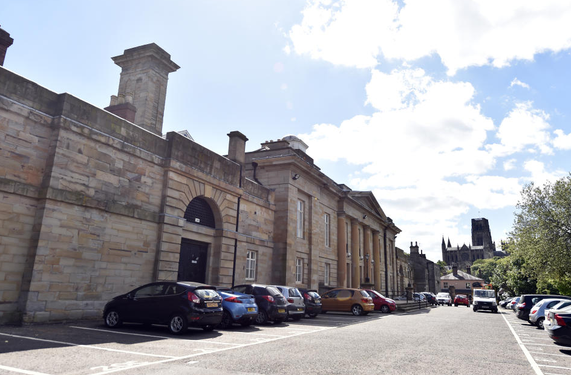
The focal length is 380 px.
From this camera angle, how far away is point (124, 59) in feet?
78.3

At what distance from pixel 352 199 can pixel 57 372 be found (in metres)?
29.6

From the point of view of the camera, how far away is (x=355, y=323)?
48.9 ft

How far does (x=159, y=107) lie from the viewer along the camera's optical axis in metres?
23.9

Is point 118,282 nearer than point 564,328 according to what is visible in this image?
No

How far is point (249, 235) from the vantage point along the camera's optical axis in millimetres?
20014

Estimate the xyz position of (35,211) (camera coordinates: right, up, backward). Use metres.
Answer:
(-7.05, -0.68, -10.70)

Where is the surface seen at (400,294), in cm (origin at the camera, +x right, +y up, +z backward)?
(1635, -1524, -5410)

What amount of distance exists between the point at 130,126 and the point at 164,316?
278 inches

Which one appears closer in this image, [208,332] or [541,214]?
[208,332]

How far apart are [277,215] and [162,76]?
11.5 metres

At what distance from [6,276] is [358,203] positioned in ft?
94.6

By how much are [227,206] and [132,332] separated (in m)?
9.19

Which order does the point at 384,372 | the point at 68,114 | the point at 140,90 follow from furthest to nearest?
the point at 140,90, the point at 68,114, the point at 384,372

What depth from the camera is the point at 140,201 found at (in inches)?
538

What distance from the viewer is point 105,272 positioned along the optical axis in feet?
39.9

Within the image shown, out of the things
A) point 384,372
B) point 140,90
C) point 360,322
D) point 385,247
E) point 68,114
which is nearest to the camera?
point 384,372

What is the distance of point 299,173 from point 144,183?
1235 cm

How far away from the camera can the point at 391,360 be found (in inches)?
281

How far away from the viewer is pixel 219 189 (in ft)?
58.2

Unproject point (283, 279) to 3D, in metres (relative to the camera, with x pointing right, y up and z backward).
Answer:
(-0.09, -5.26, -21.58)

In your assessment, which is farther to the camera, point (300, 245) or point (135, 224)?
point (300, 245)

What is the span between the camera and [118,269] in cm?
1263
